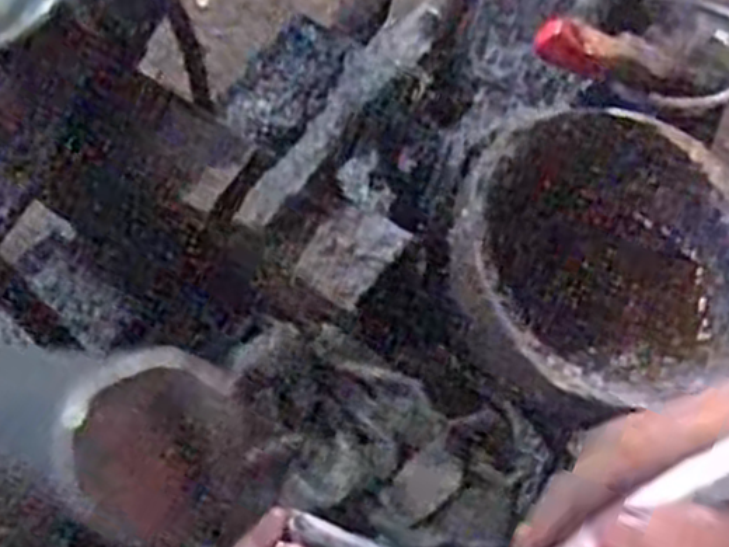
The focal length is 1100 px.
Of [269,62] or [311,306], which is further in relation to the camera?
[269,62]

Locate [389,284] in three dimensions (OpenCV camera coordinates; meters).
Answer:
(0.009, 0.004, 0.418)

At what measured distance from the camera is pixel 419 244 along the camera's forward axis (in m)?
0.42

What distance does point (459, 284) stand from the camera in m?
0.42

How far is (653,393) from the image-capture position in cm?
41.5

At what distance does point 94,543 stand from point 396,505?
0.12 m

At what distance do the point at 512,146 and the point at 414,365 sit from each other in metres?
0.09

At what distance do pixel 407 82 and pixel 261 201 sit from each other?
7.6cm

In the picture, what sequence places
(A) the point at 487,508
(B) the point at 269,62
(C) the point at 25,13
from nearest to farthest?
(C) the point at 25,13 → (A) the point at 487,508 → (B) the point at 269,62

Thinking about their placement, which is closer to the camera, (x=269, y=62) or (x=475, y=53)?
(x=475, y=53)

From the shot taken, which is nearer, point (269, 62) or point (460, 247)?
point (460, 247)

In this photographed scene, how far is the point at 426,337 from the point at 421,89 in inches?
3.84

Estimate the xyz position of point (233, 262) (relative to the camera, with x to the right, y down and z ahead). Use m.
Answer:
(-0.049, -0.004, 0.409)

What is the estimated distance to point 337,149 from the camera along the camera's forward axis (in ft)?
1.37

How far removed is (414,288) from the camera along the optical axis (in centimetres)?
41.9

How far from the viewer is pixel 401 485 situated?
41.4cm

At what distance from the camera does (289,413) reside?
413 millimetres

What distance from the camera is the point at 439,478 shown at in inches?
16.38

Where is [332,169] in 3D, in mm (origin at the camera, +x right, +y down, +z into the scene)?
(-12, -40, 416)

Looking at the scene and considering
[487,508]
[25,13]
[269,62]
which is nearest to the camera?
[25,13]

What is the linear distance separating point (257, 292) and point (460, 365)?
8.2cm

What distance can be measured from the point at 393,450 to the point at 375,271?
0.226ft

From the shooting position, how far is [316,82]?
0.58 m
